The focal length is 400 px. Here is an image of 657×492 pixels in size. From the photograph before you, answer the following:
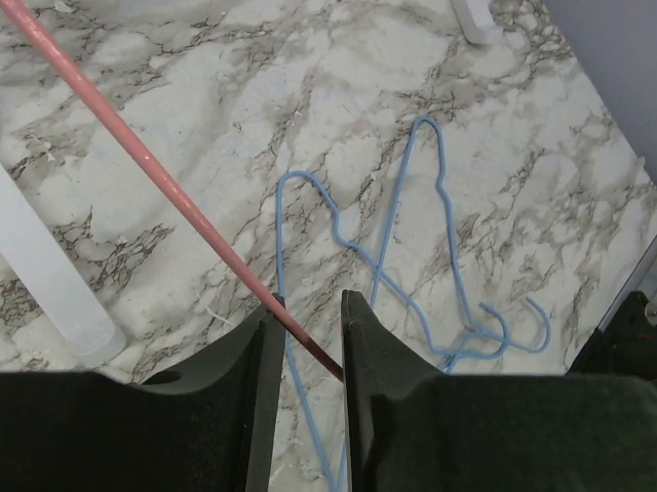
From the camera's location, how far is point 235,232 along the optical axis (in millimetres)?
329

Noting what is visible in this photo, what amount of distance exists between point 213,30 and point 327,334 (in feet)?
0.923

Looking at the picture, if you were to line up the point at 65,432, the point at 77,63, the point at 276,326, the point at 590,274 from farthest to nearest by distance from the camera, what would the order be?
the point at 590,274 → the point at 77,63 → the point at 276,326 → the point at 65,432

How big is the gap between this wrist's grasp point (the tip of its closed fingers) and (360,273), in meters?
0.221

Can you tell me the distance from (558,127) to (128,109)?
487mm

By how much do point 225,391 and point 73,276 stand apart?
0.823 feet

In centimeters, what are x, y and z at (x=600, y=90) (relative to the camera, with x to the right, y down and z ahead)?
(38.1, -22.9, 56.7)

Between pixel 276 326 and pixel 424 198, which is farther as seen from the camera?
pixel 424 198

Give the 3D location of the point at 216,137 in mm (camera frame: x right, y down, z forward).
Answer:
(-96, -94, 333)

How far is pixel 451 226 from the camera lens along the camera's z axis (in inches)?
16.25

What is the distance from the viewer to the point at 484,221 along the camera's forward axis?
1.422 feet

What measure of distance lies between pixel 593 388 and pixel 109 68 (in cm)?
37.0

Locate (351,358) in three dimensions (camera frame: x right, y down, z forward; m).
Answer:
(0.004, 0.024, 0.091)

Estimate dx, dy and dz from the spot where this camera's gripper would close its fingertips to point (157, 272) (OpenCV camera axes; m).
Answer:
(-0.124, -0.003, 0.153)

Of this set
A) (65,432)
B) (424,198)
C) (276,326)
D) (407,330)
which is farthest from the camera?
(424,198)

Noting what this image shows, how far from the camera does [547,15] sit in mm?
526

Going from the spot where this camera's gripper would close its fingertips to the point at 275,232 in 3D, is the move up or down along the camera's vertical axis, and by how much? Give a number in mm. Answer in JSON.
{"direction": "up", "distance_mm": 35}

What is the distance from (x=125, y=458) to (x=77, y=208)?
30.0 cm

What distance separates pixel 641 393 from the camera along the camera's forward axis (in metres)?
0.032

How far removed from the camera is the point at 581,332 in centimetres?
47.0

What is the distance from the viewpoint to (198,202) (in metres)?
0.321

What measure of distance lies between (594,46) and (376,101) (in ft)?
1.211

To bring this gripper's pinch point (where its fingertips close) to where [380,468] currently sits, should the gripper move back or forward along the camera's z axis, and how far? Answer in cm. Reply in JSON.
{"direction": "back", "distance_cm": 8.9}

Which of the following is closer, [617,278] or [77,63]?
[77,63]

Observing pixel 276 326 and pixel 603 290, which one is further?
pixel 603 290

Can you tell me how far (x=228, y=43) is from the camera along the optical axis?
1.143 ft

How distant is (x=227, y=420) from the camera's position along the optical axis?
2.58 inches
